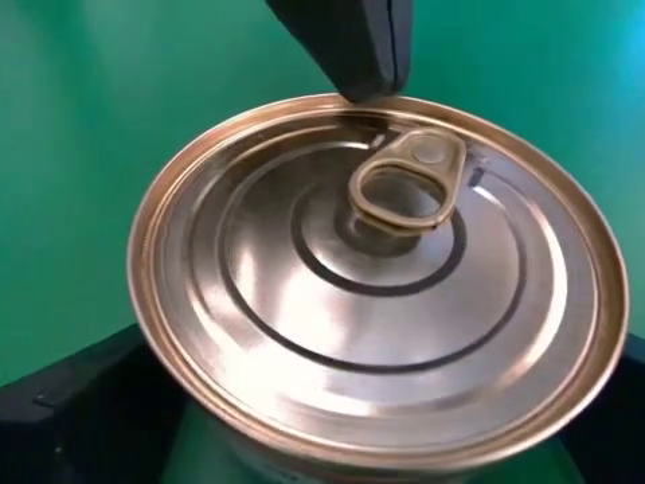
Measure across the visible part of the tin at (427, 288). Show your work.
Actual span ≈ 8.6 cm
Edge pixels: (131, 288), (626, 288)
Apparent span = 626 - 131 = 495 px
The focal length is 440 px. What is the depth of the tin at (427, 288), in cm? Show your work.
Depth = focal length · actual span / apparent span = 440 · 8.6 / 495 = 7.6 cm
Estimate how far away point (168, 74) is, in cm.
20.3
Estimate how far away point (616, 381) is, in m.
0.075
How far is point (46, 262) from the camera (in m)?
0.129
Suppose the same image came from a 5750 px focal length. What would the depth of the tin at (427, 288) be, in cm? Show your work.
Depth = focal length · actual span / apparent span = 5750 · 8.6 / 495 = 99.9 cm
